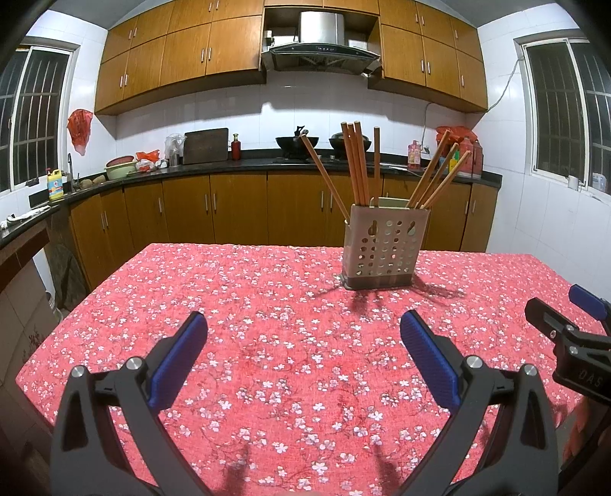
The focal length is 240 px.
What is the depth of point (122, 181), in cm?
133.0
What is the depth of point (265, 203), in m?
1.49
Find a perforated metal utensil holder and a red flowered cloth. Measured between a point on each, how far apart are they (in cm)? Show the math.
Perforated metal utensil holder: at (382, 240), depth ≈ 35.6 cm
Red flowered cloth: at (304, 390), depth ≈ 21.0 cm
Difference in the image plane ≈ 20.1 cm
Depth difference = 35.6 - 21.0 = 14.6 cm
Straight-line distance = √(difference in the image plane² + depth difference²) = √(20.1² + 14.6²) = 24.8 cm
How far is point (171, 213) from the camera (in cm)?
147.1
